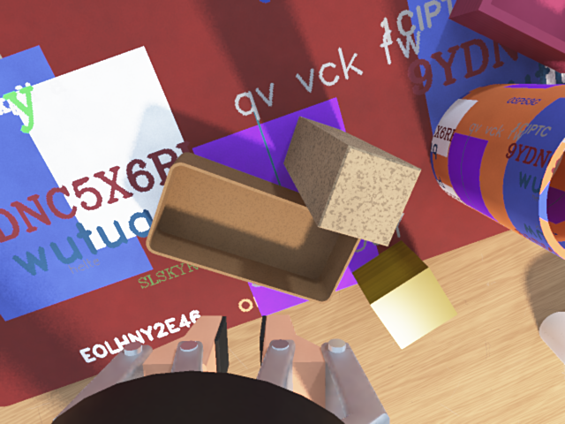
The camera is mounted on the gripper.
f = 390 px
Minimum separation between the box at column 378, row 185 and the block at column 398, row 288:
8 centimetres
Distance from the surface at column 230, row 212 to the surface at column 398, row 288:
12 centimetres
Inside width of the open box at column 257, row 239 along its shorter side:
6 centimetres
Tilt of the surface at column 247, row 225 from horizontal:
0°
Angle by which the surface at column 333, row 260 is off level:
89°
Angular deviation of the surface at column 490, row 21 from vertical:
1°
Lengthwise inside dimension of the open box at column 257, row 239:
12 centimetres
